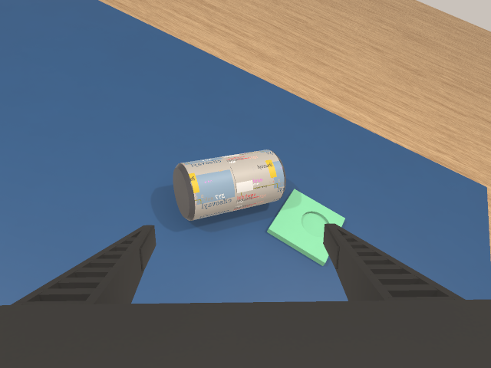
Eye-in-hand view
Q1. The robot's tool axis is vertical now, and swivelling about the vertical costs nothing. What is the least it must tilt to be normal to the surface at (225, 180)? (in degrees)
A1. 29°

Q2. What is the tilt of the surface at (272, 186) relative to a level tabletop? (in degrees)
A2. 60°

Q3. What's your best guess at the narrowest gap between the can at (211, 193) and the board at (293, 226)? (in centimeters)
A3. 1.3 centimeters

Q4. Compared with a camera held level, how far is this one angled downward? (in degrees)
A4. 48°

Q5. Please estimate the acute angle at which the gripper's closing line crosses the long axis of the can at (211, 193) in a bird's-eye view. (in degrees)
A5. 23°

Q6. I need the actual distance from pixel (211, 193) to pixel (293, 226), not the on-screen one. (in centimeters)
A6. 11.9 centimeters

